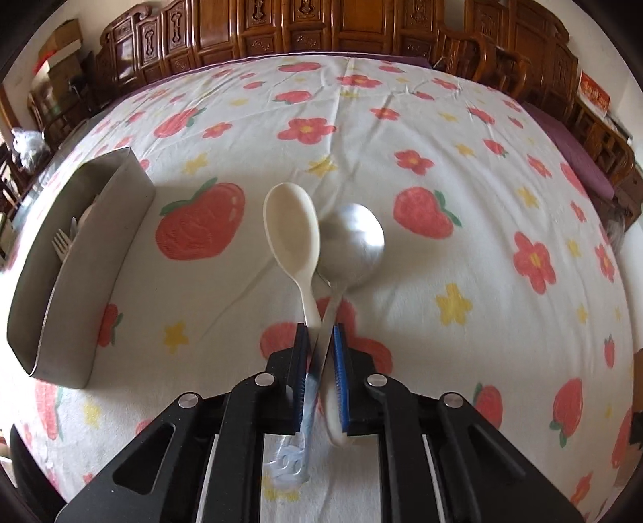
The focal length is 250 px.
1. I need the depth offset of the strawberry-print tablecloth at 462,133 relative to the cream plastic spoon at 293,237, please. In millimeters, please. No need to be exact. Tell me briefly.
81 millimetres farther.
2. I need the depth offset of the spot at pixel 523,208 relative to the spot at pixel 442,317, please. In millimeters, please. No need to be exact. Tell me briefly.
40 millimetres farther.
3. I need the depth offset of the spot at pixel 240,83 relative to the spot at pixel 121,168, please. In millimeters, please. No need to be exact. Tell me briefly.
180 millimetres farther.
4. I need the depth offset of the metal spoon at 353,243 relative to the spot at pixel 430,371, please. In millimeters, please. No need to be exact. Tell me briefly.
30 millimetres farther.
